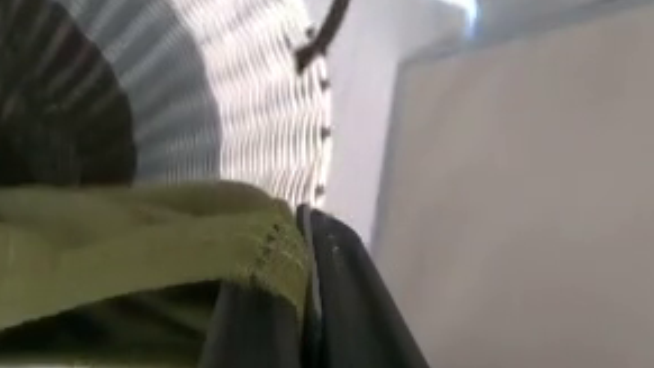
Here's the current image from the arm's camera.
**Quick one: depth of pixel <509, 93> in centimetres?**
121.7 centimetres

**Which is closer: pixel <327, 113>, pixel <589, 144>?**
Pixel <327, 113>

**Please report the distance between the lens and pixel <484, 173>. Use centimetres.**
117.5 centimetres

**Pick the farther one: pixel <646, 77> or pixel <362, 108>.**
Pixel <362, 108>

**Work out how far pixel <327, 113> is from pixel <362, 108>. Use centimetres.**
73.8 centimetres

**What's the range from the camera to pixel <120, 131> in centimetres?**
77.9 centimetres

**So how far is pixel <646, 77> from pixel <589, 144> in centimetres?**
11.4 centimetres

